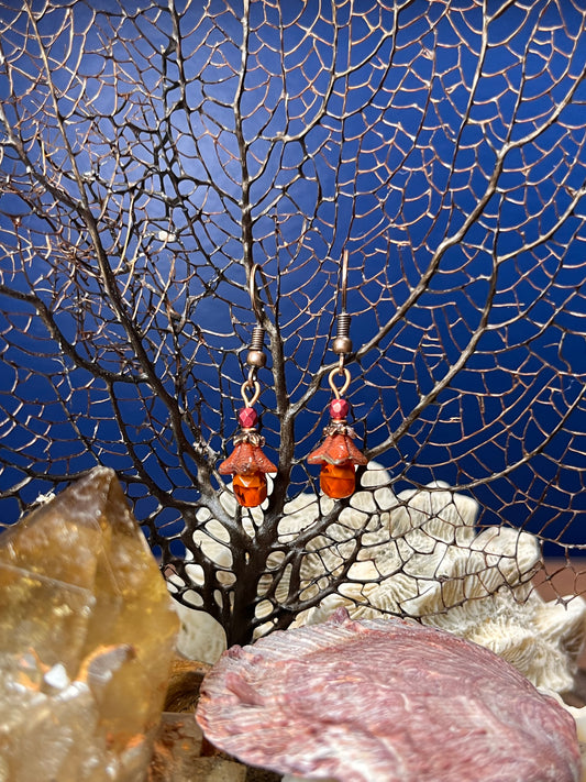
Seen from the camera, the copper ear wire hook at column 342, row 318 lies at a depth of 18 cm.
